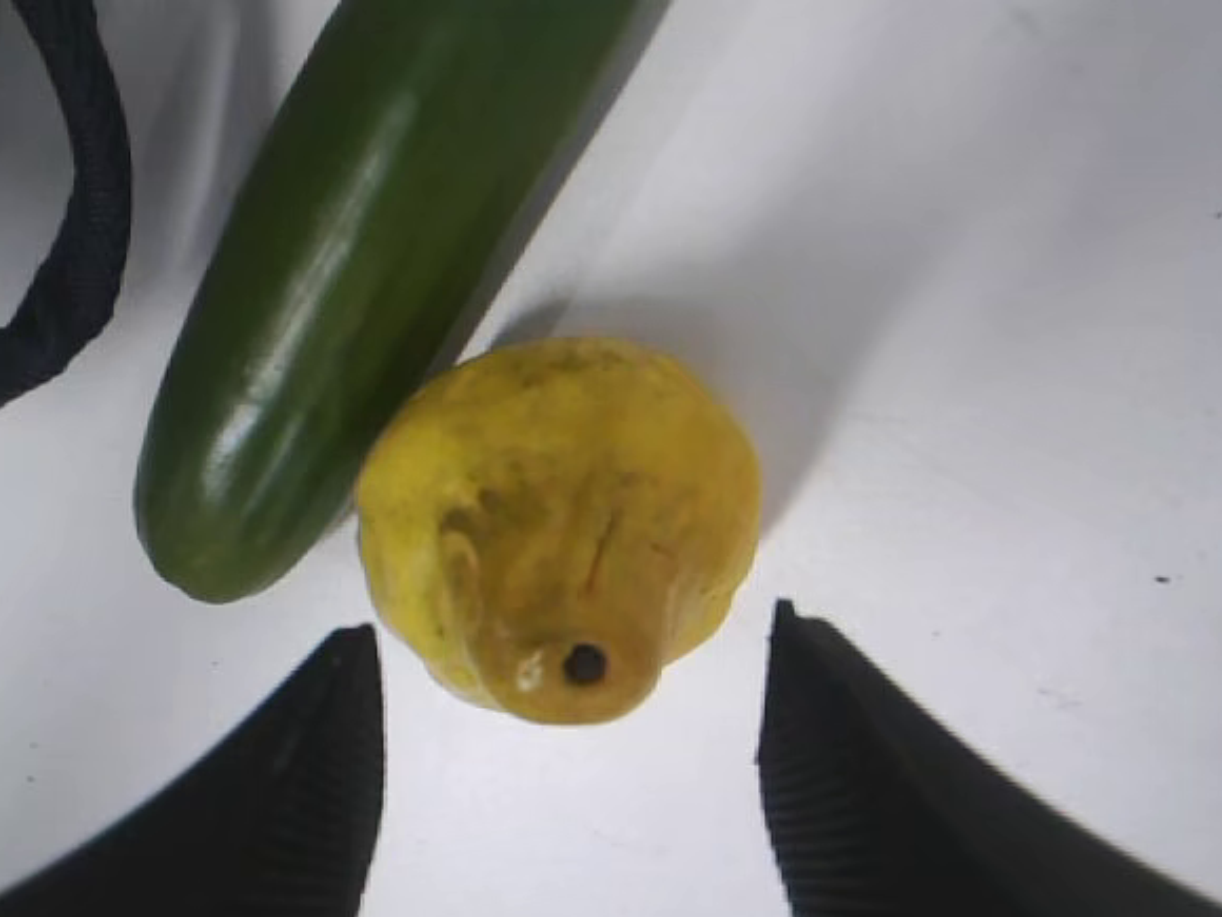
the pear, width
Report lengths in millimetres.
about 66 millimetres
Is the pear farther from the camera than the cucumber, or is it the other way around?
the cucumber
